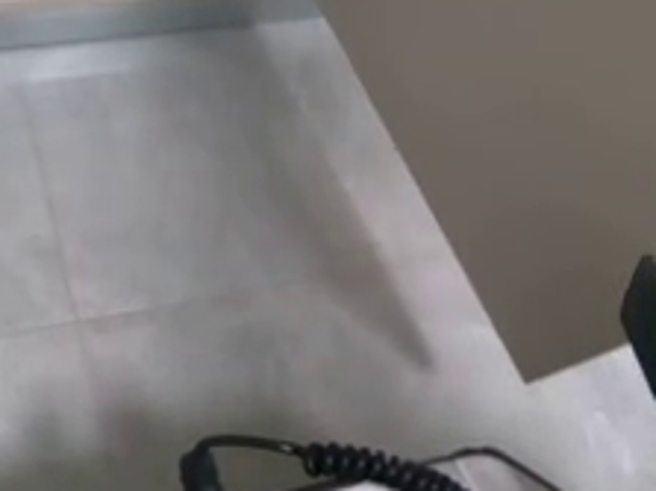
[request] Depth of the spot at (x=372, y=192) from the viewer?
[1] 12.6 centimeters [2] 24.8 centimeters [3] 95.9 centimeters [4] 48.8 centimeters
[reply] 3
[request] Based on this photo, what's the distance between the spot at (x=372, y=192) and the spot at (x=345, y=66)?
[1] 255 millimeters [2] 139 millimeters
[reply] 2
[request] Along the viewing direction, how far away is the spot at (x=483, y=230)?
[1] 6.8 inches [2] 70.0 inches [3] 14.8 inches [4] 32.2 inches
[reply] 4
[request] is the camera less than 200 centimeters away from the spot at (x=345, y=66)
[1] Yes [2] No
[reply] 1
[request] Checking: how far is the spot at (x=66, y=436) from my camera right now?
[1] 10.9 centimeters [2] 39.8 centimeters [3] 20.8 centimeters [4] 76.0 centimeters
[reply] 4
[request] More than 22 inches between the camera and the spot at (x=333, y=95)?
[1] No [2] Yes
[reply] 2
